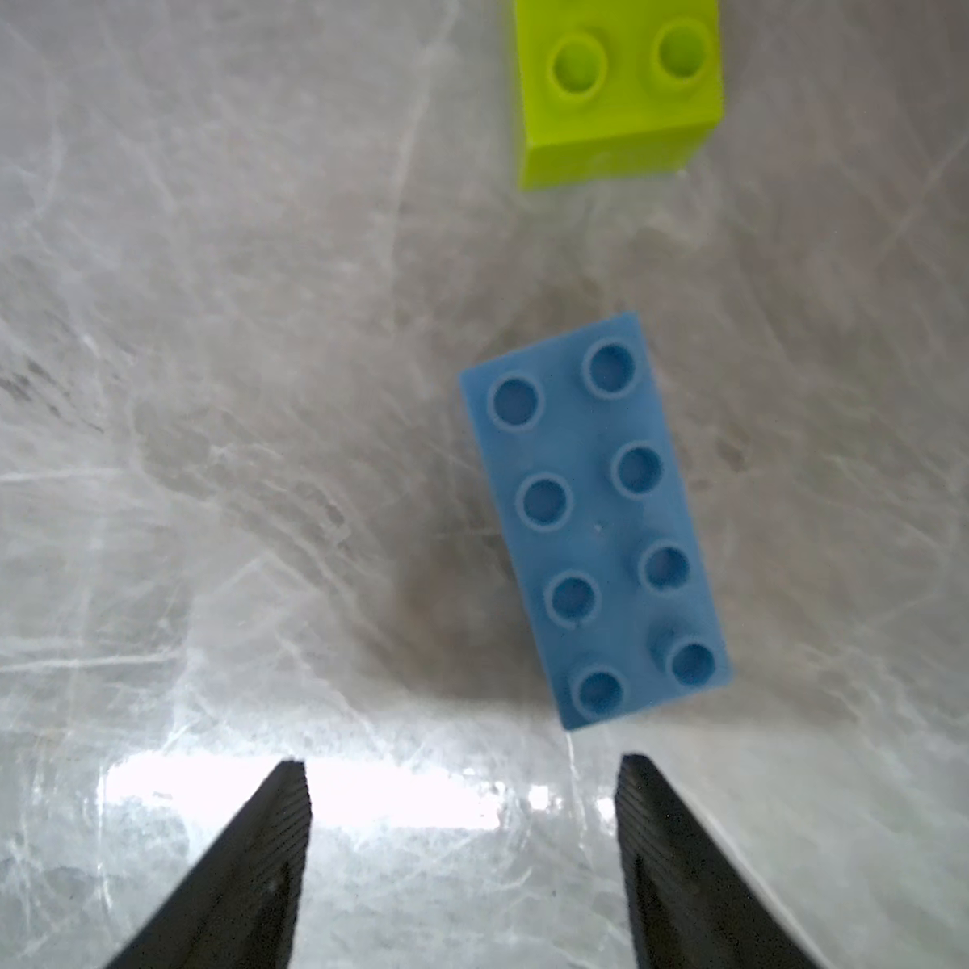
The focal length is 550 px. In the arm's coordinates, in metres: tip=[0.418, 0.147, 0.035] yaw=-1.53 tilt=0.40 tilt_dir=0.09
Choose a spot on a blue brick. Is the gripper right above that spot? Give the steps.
Blue brick: at (565, 415)
Going straight down, the gripper lands at: (457, 724)
Gap right in the picture ≈ 0.018 m
Gap up in the picture ≈ 0.061 m
Picture right, in the arm's axes = (cos(yaw), sin(yaw)) = (cos(-1.53), sin(-1.53)) = (0.041, -0.999)
Picture up, in the arm's axes = (-sin(yaw), cos(yaw)) = (0.999, 0.041)
Move = gap right × picture right + gap up × picture up = 0.018 × (0.041, -0.999) + 0.061 × (0.999, 0.041) = (0.062, -0.015) m
Goal = tip + move = (0.418, 0.147) + (0.062, -0.015) = (0.480, 0.132) m
Distance to move = √(0.062² + (-0.015)²) = 0.064 m
Lined up (within 0.02 m)? 0.064 ≥ 0.02, so no
